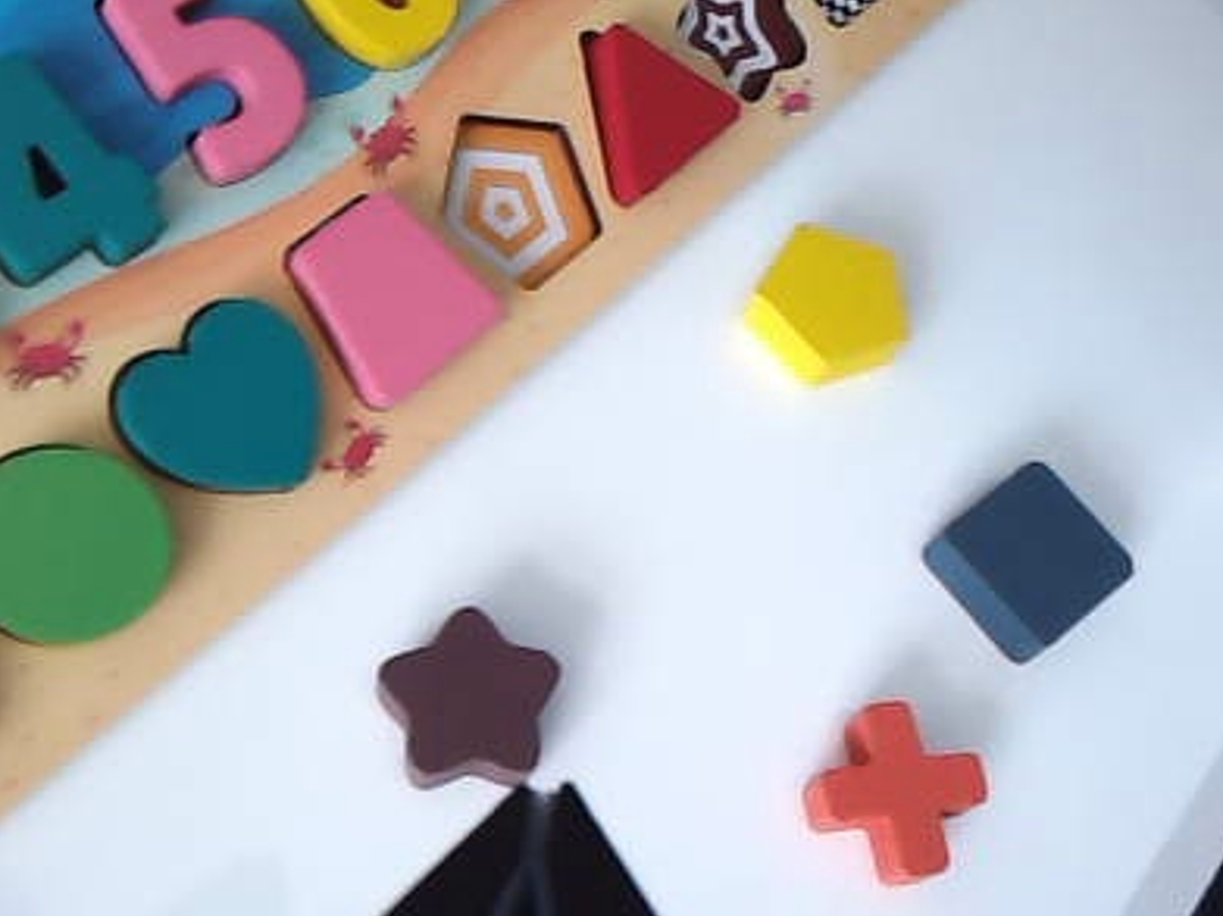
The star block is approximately 0.033 meters in width.
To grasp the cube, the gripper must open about 0.034 meters.
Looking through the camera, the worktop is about 0.290 meters away.
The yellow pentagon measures 0.034 meters across.
